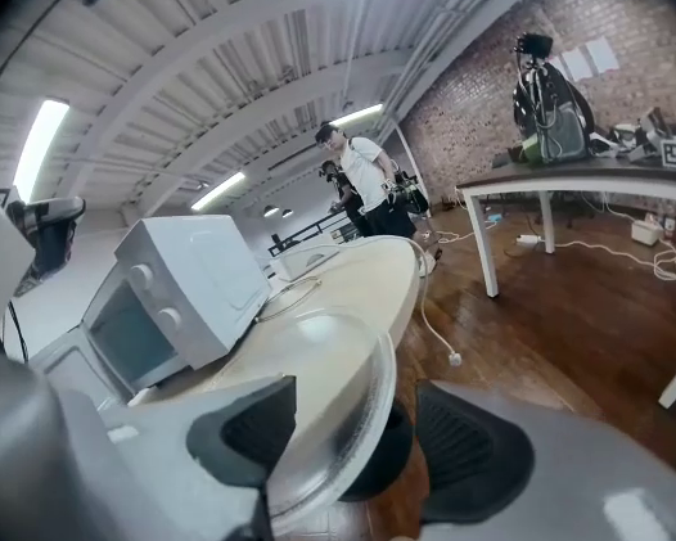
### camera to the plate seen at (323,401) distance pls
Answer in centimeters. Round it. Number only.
12

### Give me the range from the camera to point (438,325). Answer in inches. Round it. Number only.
41

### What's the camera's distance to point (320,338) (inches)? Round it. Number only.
8

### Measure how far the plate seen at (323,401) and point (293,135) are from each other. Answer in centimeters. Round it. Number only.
475

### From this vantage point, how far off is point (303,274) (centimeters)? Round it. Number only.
59

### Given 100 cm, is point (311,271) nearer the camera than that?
Yes

